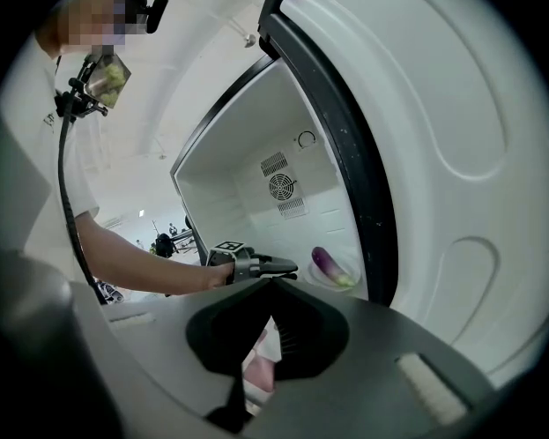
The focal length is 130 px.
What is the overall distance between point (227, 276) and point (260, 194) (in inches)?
11.56

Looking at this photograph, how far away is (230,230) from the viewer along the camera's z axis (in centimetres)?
44.4

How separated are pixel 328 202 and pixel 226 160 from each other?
1.045 ft

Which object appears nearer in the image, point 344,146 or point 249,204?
point 344,146

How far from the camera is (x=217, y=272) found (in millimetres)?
235

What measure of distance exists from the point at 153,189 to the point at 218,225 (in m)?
4.61

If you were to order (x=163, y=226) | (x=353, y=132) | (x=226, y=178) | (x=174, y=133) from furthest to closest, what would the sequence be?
(x=163, y=226)
(x=174, y=133)
(x=226, y=178)
(x=353, y=132)

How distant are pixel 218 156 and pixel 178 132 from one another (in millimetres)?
4152

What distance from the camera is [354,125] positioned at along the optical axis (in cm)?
6.6

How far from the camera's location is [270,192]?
432mm

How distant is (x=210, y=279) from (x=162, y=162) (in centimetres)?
467.5

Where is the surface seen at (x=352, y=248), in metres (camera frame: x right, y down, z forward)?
(0.234, 0.088, 0.366)

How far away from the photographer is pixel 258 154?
1.287 feet

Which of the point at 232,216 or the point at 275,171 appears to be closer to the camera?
the point at 275,171

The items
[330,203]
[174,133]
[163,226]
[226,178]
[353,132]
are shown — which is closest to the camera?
[353,132]

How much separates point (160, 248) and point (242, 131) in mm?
2821

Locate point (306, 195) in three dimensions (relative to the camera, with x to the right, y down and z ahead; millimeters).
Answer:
(93, -71, 381)

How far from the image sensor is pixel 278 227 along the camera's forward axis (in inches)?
18.72

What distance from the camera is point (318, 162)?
1.069ft

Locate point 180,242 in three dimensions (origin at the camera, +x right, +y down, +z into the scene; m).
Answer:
(-2.066, 0.524, 2.550)

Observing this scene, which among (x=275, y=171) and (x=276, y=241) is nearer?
(x=275, y=171)

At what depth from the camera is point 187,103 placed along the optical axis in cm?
211.8

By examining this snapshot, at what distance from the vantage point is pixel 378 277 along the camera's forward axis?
0.324 feet
